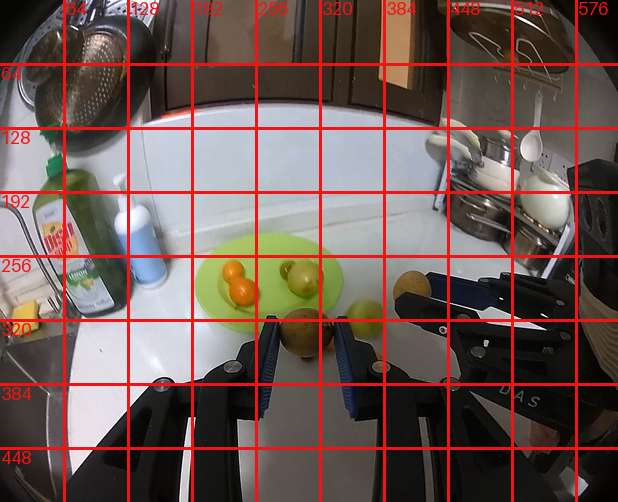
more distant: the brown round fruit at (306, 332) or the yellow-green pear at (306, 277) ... the yellow-green pear
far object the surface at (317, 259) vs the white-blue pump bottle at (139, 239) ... the surface at (317, 259)
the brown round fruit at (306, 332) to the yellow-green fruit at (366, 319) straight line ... 178 mm
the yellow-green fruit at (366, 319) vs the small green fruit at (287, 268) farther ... the small green fruit
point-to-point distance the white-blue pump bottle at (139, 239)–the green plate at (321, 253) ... 289 mm
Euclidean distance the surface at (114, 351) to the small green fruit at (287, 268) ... 284 mm
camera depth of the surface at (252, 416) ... 65 mm
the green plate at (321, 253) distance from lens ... 398 mm
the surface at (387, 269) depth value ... 401 mm
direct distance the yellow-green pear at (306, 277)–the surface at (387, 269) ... 170 mm
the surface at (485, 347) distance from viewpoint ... 77 mm
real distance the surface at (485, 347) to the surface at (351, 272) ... 316 mm
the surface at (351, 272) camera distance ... 392 mm
